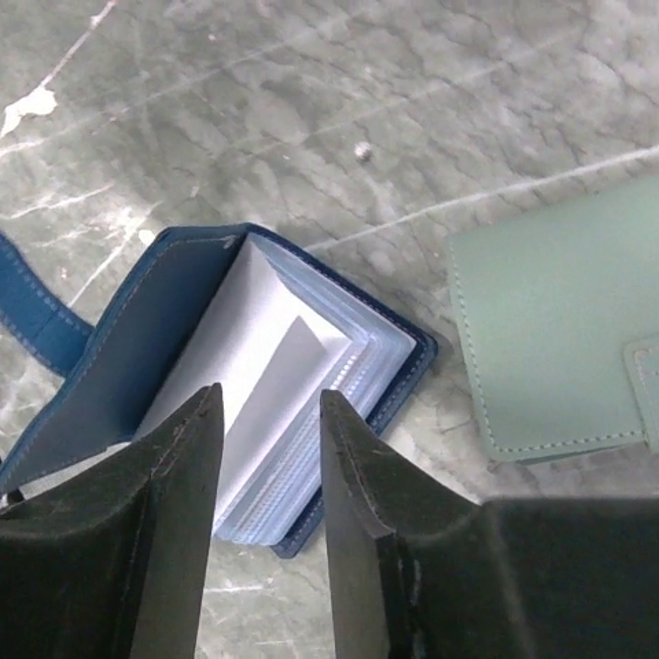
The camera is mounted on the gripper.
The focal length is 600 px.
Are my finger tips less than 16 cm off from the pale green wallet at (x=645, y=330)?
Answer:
Yes.
